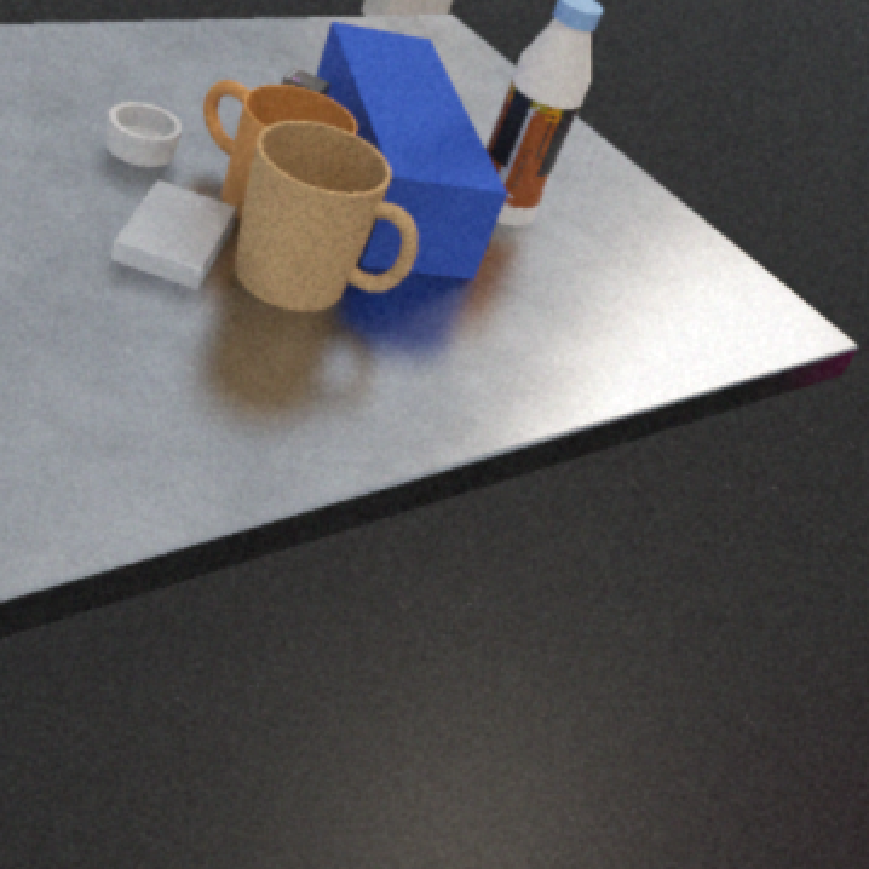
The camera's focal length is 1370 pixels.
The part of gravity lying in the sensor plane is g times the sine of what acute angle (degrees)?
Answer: 53
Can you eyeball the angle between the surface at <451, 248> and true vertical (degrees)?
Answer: 0
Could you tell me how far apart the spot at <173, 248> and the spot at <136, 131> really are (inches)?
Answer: 5.9
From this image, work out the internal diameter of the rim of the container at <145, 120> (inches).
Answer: 1.6
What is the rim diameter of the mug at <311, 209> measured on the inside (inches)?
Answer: 3.0
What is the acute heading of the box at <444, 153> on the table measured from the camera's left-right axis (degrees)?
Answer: 76
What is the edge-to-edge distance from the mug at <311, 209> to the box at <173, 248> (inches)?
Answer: 0.4
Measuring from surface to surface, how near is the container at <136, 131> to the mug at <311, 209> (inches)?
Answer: 3.7
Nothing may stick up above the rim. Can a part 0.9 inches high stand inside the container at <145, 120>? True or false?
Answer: False.
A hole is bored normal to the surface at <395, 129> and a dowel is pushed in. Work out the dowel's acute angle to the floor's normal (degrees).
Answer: 0
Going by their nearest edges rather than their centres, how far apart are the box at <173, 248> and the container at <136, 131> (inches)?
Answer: 1.5
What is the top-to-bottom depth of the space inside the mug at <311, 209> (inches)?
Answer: 3.1
